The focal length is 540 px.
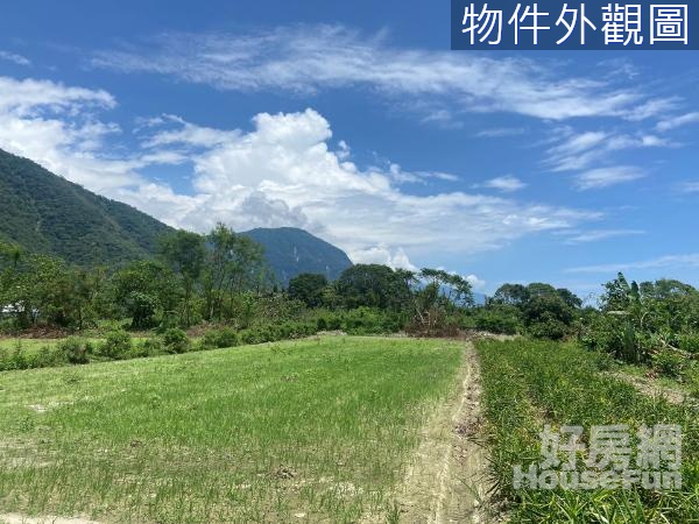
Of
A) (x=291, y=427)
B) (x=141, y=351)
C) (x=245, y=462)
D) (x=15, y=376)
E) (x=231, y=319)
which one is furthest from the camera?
(x=231, y=319)

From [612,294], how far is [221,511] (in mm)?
32384

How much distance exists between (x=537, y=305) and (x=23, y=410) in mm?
57118

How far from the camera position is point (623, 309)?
2884cm

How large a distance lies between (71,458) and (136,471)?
1436mm

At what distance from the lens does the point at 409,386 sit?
1647cm

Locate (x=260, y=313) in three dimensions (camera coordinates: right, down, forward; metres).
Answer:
(-10.00, 5.82, 60.22)

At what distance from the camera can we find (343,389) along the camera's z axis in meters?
15.9

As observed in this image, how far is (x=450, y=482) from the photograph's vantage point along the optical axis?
7.98m

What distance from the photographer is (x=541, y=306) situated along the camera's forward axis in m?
61.4

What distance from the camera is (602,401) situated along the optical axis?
1064 cm

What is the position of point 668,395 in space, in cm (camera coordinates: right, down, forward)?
(859, 360, 1446)

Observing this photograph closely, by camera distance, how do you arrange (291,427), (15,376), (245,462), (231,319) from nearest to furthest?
(245,462)
(291,427)
(15,376)
(231,319)

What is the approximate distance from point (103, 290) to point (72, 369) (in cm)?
3065

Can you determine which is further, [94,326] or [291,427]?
[94,326]

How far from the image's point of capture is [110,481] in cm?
744

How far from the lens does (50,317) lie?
140 ft

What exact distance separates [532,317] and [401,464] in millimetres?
57216

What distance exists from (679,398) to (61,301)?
42.8 m

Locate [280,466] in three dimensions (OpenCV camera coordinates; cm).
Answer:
(-108, 317, 832)

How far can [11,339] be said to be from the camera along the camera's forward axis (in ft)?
120

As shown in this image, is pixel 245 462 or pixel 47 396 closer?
pixel 245 462

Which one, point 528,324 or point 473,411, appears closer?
point 473,411
